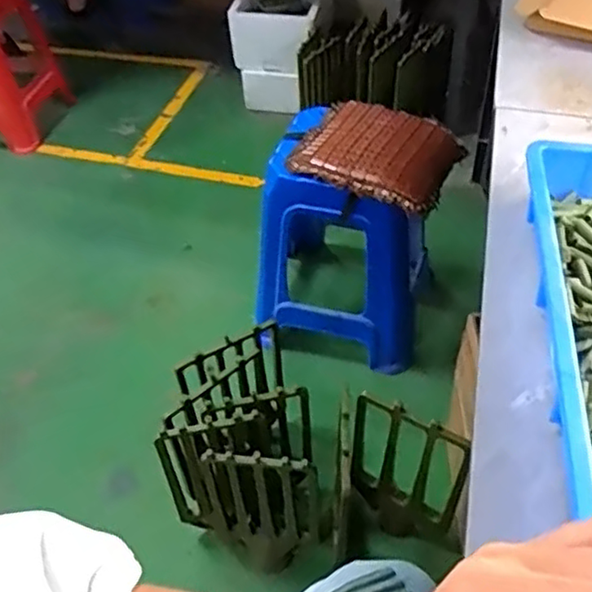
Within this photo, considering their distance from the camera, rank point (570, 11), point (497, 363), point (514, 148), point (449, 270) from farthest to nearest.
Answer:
point (449, 270), point (570, 11), point (514, 148), point (497, 363)

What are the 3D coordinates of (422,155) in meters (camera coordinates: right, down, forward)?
(0.248, -0.275, 1.215)

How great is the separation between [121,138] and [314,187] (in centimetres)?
111.8

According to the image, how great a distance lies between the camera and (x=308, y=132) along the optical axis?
1.29 meters

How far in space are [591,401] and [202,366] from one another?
0.71m

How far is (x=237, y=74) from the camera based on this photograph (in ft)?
6.82

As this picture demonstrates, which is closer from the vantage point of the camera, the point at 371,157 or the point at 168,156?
the point at 371,157

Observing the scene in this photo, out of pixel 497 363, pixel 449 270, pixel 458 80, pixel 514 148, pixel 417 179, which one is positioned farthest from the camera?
pixel 458 80

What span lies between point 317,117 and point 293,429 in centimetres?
67.0

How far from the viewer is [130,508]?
1.24 metres

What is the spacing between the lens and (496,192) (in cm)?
78.7

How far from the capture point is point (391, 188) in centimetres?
116.2

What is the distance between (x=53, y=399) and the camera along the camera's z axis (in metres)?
1.82

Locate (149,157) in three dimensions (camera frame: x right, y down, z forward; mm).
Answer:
(-482, -460, 2114)

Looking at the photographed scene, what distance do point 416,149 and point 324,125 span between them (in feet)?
0.69

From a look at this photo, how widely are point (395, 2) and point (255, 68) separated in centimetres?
63.6

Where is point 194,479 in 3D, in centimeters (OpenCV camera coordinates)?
(-18.3, 33.0, 120.9)

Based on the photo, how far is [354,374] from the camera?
4.954 feet

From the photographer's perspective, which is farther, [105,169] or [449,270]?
[105,169]

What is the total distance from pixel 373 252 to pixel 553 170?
2.139 ft

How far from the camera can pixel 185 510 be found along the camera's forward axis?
1.22 meters

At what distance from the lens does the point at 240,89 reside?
2.12m

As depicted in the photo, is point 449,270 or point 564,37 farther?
point 449,270
